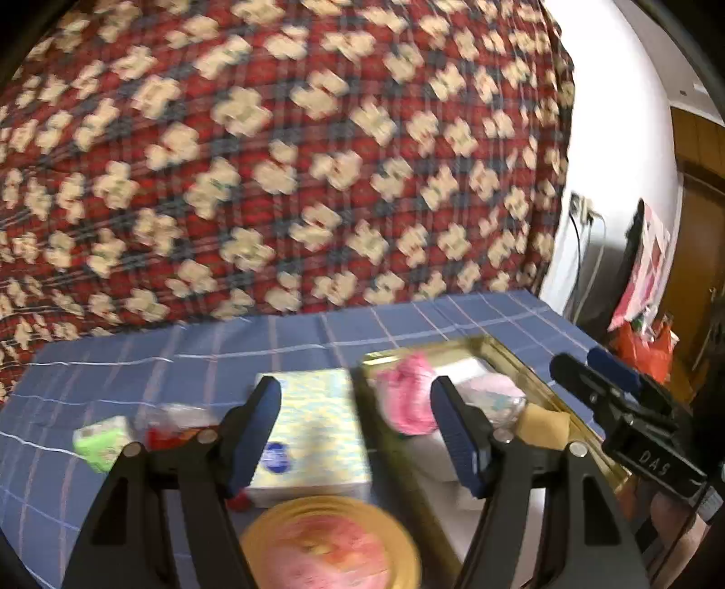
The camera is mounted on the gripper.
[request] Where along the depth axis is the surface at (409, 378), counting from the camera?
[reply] approximately 20.1 cm
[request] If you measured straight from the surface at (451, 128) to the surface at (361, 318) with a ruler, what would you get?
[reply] approximately 38.7 cm
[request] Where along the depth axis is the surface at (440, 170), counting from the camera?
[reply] approximately 43.7 cm
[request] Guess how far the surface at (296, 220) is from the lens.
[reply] approximately 39.3 cm
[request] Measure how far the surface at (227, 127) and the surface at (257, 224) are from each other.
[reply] approximately 15.2 cm
